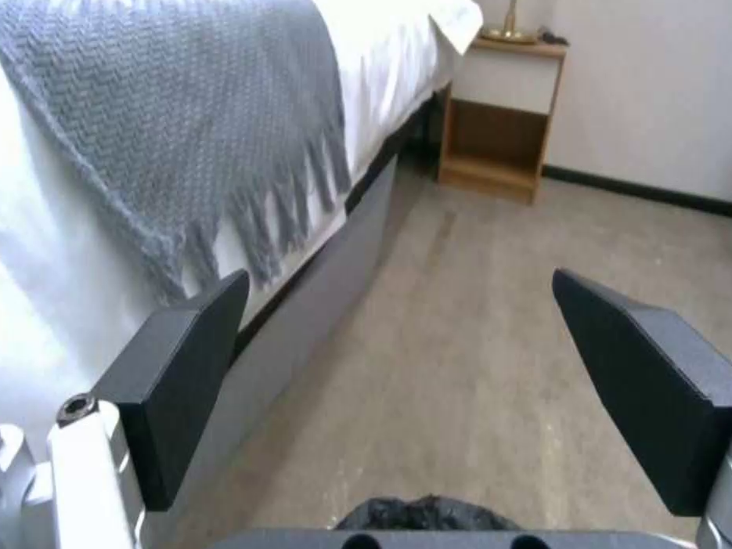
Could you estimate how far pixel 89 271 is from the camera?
26.3 centimetres

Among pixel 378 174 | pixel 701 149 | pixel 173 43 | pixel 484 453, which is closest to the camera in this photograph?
pixel 173 43

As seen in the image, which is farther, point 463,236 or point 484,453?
point 463,236

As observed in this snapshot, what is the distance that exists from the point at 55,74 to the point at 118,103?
0.04 meters

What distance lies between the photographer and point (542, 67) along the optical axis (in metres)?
1.38

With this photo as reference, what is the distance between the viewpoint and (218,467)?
2.136ft

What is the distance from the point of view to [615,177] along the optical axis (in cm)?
170.2

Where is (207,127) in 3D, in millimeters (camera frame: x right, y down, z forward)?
(-150, -104, 363)

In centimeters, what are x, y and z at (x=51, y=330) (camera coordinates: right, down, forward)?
(-20.2, 2.7, 24.4)

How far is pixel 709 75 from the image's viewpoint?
57.80 inches

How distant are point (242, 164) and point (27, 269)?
20.7cm

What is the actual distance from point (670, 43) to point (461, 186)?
2.886 ft

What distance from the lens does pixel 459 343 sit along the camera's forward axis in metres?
0.94

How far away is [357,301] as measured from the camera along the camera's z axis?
3.402 ft

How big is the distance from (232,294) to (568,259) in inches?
52.78

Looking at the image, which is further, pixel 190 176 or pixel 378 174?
pixel 378 174

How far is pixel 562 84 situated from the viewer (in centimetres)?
165.5

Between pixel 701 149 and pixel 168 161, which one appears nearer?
pixel 168 161

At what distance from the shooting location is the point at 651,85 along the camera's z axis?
60.71 inches

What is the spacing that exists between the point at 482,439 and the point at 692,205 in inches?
60.80

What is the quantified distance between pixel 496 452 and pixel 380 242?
22.88 inches

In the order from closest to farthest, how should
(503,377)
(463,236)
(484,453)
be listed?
(484,453), (503,377), (463,236)

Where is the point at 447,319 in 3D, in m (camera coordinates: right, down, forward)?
(0.212, 0.089, 1.003)
